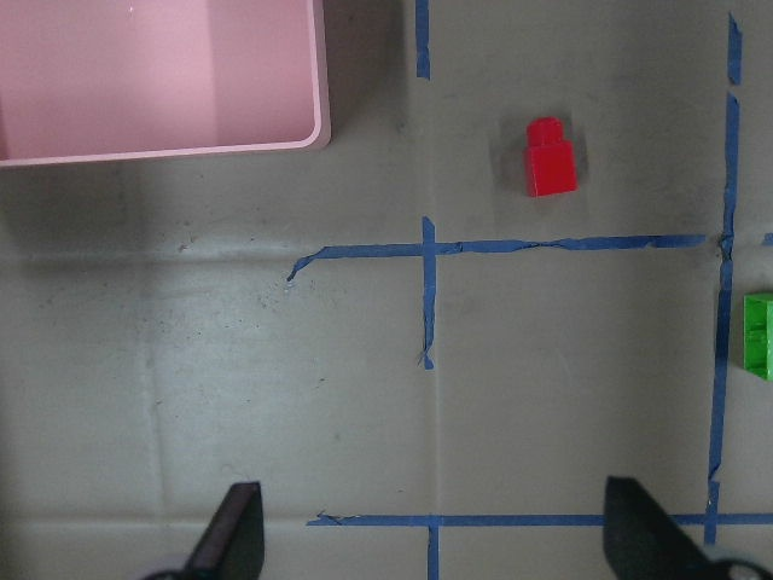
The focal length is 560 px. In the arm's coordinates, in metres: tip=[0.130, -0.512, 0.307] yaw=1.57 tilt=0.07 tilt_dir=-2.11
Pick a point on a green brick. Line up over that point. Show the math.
Green brick: pixel (755, 326)
Going straight down, the gripper lands at: (425, 330)
Gap right in the image ≈ 0.264 m
Gap up in the image ≈ -0.001 m
Image right, in the arm's axes = (cos(yaw), sin(yaw)) = (cos(1.57), sin(1.57)) = (0.001, 1.000)
Image up, in the arm's axes = (-sin(yaw), cos(yaw)) = (-1.000, 0.001)
Move = gap right * image right + gap up * image up = 0.264 * (0.001, 1.000) + (-0.001) * (-1.000, 0.001) = (0.001, 0.264) m
New position = tip + move = (0.130, -0.512) + (0.001, 0.264) = (0.131, -0.248) m
Length of the move = sqrt(0.001^2 + 0.264^2) = 0.264 m
Already lined up (within 0.02 m)? 0.264 >= 0.02, so no
